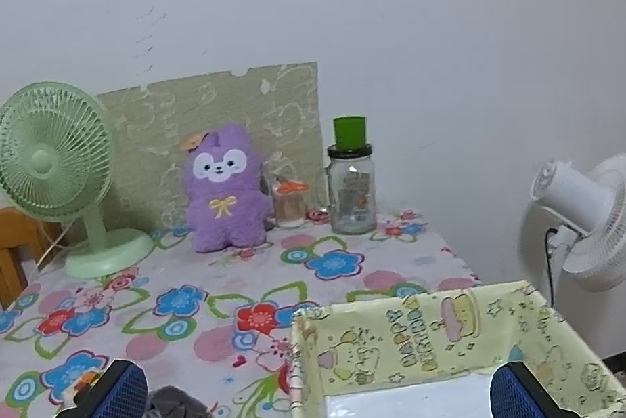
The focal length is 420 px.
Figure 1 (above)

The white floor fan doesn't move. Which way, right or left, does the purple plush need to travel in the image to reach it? right
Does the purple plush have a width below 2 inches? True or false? False.
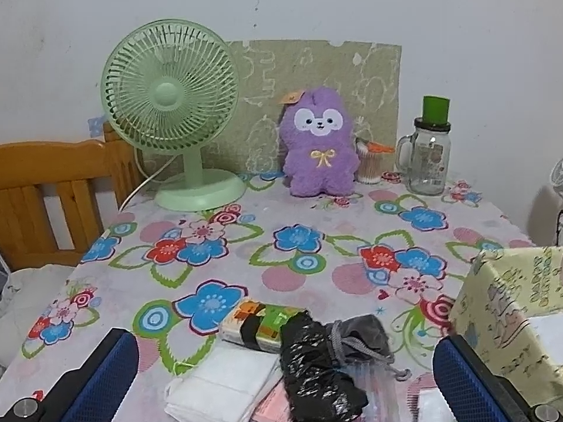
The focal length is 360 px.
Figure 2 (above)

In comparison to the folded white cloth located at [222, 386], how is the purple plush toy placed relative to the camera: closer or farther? farther
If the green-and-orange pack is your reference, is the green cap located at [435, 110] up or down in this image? up
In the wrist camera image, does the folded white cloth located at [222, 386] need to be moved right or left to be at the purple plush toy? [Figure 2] right
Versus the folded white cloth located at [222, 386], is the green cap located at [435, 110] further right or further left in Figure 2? right
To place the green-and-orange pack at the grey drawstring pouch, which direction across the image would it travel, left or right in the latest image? right
